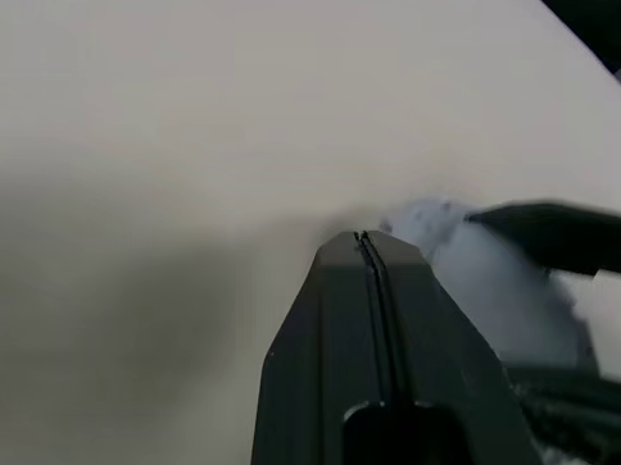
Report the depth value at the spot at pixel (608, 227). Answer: 7.1 inches.
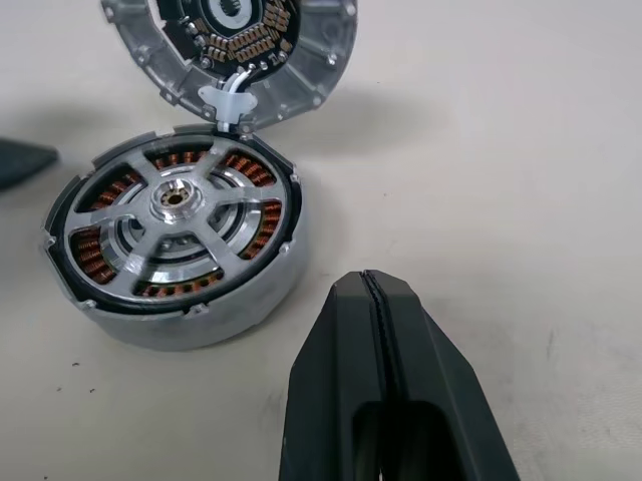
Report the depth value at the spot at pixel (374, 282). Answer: 3.4 inches.
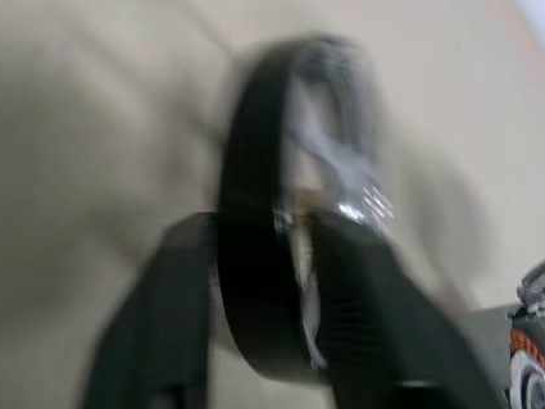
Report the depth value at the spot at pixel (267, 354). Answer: 3.9 inches.
